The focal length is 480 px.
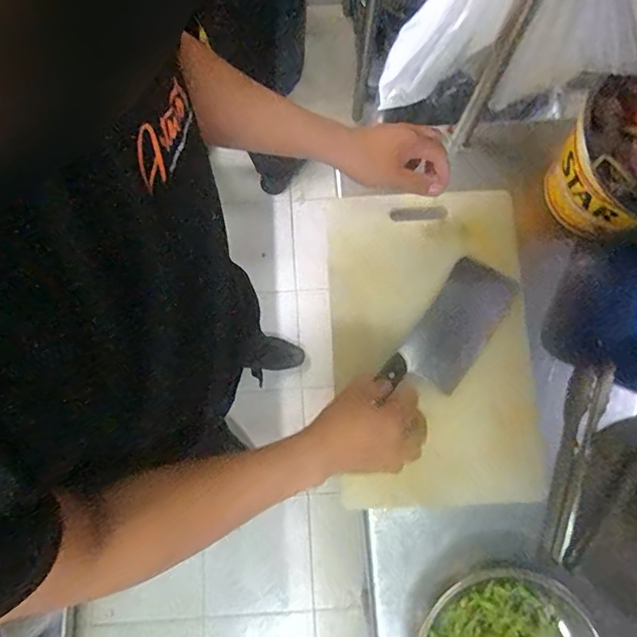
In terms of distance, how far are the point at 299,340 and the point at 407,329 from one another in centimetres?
76.6

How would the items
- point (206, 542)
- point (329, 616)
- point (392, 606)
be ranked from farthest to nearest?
point (329, 616) > point (392, 606) > point (206, 542)

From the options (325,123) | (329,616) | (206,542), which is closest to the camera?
(206,542)

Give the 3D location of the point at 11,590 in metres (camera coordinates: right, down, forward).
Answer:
(-0.189, 0.167, 0.295)

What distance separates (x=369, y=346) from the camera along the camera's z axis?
611 mm

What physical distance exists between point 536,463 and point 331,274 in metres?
0.347

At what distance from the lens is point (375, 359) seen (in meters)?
0.605

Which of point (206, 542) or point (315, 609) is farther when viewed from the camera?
point (315, 609)

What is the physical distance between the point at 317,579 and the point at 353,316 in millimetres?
933

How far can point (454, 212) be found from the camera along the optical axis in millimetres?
647

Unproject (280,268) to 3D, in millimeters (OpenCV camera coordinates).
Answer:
(-112, -148, 1427)

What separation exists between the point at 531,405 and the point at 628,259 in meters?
0.211

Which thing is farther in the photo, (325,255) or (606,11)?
(325,255)

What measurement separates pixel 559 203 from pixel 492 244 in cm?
9.6

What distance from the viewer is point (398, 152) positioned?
51.5cm

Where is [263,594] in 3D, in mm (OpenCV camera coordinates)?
(-139, 700, 1218)

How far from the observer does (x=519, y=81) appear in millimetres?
579

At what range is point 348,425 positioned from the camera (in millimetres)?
502

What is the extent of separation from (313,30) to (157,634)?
1.817 metres

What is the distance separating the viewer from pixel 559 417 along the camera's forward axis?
2.014 ft

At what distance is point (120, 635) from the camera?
50.43 inches

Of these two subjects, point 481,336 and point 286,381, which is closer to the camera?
point 481,336

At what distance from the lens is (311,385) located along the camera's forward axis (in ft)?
4.429
